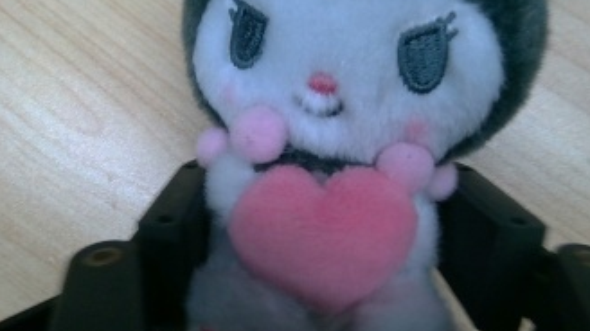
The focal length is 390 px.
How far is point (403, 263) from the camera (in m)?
0.059
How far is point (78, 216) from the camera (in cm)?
11.4
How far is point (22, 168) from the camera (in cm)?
11.4
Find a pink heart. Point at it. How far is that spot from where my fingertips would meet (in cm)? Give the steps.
Where the fingertips would meet: pixel (321, 193), depth ≈ 11.2 cm
Pink heart: pixel (321, 236), depth ≈ 5.4 cm
Ahead = object depth - fingertip depth = 5.4 - 11.2 = -5.8 cm
Right of the fingertips ≈ -0.5 cm
Down from the fingertips ≈ 0.3 cm
Distance = √(ahead² + right² + down²) = √((-5.8)² + (-0.5)² + 0.3²) = 5.8 cm
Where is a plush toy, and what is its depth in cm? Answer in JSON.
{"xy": [364, 56], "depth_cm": 5.9}
